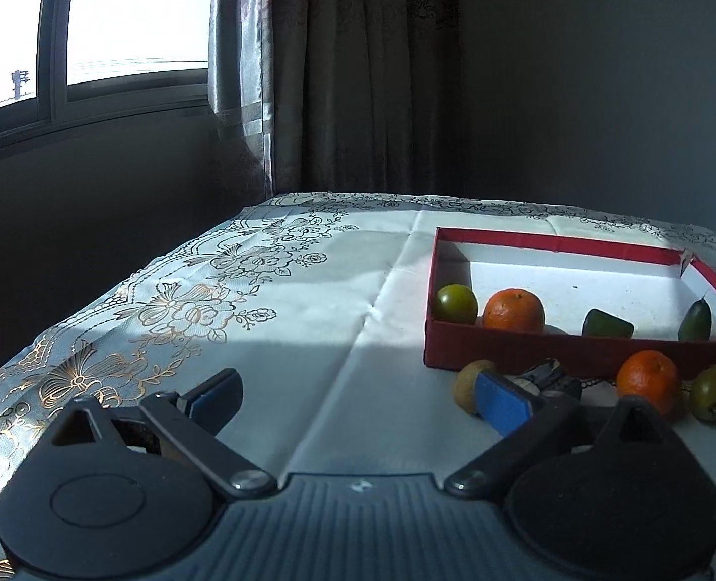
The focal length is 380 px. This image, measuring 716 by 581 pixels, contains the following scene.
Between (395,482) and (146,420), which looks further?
(146,420)

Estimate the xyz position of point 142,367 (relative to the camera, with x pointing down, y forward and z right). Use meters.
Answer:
(0.055, 0.230, -0.152)

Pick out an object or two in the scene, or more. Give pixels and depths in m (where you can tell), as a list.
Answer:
- red box (573,353): 0.201 m
- kiwi (472,383)

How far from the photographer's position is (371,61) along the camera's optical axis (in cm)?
81.3

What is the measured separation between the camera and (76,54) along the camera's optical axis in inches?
19.43

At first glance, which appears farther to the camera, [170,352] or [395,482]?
[170,352]

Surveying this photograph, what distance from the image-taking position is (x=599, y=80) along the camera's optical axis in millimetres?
943

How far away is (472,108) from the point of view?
120.9 centimetres

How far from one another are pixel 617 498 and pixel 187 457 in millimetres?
85

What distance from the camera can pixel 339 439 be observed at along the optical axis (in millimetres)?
183

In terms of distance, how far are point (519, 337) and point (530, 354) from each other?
0.051 ft

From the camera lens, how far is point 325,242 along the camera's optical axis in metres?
0.45

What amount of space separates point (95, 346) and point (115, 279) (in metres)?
0.53

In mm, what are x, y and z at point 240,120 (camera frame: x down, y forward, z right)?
(-354, 702, -247)

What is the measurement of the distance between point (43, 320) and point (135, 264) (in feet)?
0.81

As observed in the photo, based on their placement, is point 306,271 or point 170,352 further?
point 306,271

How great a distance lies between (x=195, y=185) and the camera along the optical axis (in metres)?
0.77

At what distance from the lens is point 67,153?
0.54 metres
